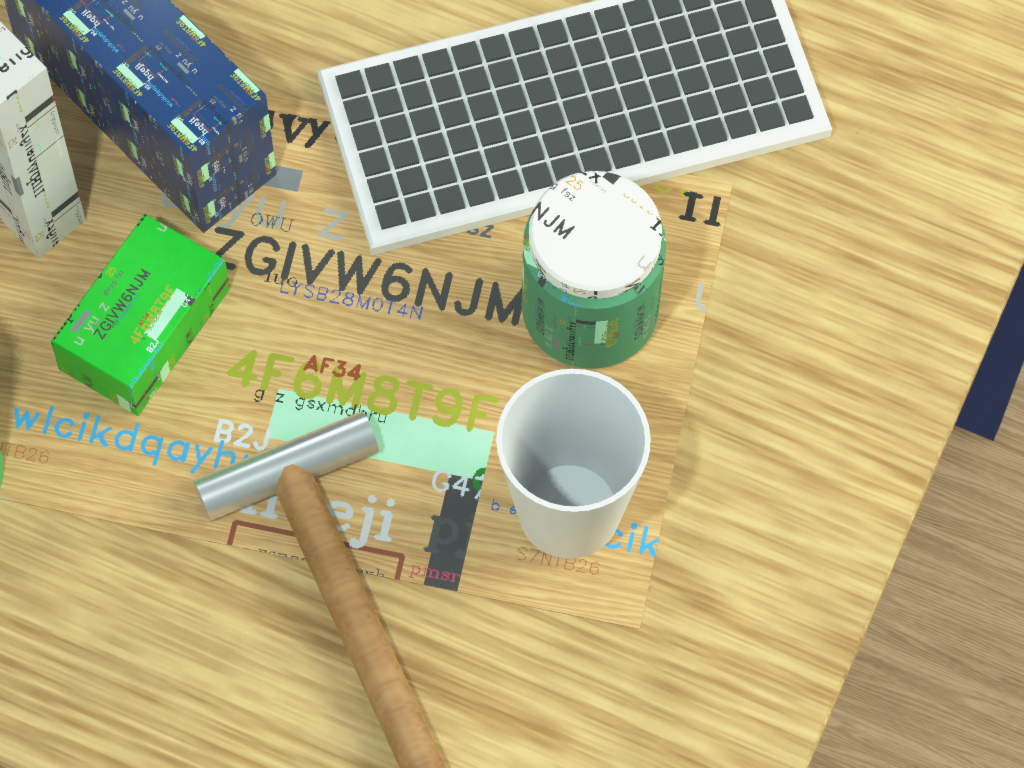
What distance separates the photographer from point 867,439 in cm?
203.2

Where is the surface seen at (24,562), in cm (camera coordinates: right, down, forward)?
(-29.2, 10.7, 199.7)

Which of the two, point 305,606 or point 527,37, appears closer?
point 305,606

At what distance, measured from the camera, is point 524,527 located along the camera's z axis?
198.3 centimetres

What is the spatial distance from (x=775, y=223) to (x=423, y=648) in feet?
1.164

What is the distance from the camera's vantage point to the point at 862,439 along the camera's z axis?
6.665 feet

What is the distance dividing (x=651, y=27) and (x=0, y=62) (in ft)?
1.451

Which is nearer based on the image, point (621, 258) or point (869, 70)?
point (621, 258)

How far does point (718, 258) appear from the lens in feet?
6.820

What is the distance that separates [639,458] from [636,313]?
107 mm

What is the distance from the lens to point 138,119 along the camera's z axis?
2019mm

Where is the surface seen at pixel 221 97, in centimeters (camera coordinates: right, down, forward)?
(-17.4, -17.2, 199.8)

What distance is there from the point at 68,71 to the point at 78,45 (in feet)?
0.210

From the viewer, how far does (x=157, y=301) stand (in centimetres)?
201.5

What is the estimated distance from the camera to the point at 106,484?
6.614 feet

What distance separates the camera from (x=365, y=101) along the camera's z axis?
210.0 centimetres
